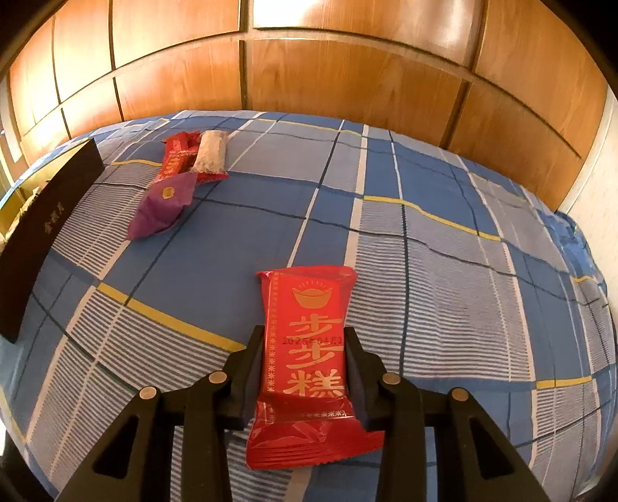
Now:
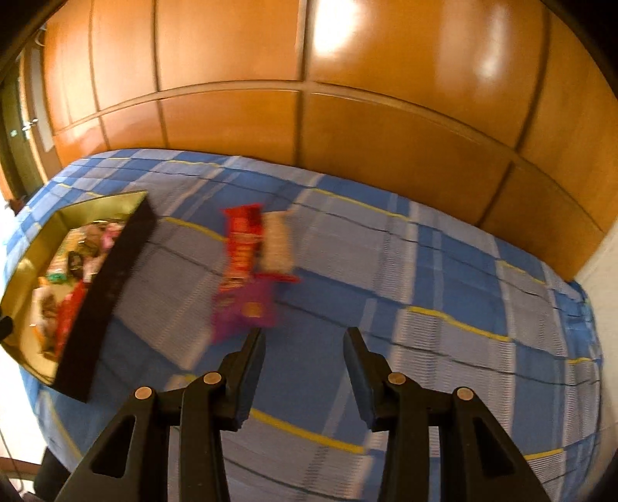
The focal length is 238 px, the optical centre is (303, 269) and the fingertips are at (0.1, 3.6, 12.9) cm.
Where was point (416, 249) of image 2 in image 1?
[369, 153]
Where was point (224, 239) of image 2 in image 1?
[160, 164]
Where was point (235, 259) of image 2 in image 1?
[164, 170]
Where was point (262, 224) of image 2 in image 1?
[196, 144]
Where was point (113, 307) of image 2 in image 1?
[53, 241]
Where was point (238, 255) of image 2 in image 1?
[167, 166]
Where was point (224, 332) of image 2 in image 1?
[139, 229]
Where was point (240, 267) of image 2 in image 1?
[168, 174]
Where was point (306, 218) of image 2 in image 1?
[246, 139]
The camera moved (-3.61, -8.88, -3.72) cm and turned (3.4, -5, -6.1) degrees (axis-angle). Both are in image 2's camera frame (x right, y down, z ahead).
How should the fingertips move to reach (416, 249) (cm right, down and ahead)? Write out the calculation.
Same point in image 1: (369, 153)
Lens distortion: too large to triangulate
Depth ≈ 29.7 cm
Right of the camera ≈ 15.4 cm
Down from the camera ≈ -2.7 cm
Offset = (right, down, depth) - fingertips = (15.4, -2.7, 29.7) - (0.1, 3.6, 12.9) = (15.3, -6.3, 16.8) cm
Between the fingers? no
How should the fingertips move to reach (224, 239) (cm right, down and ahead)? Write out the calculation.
Same point in image 1: (160, 164)
Lens distortion: too large to triangulate
Depth ≈ 28.0 cm
Right of the camera ≈ -9.8 cm
Down from the camera ≈ -3.7 cm
Offset = (right, down, depth) - fingertips = (-9.8, -3.7, 28.0) - (0.1, 3.6, 12.9) = (-9.9, -7.3, 15.1) cm
Between the fingers? no
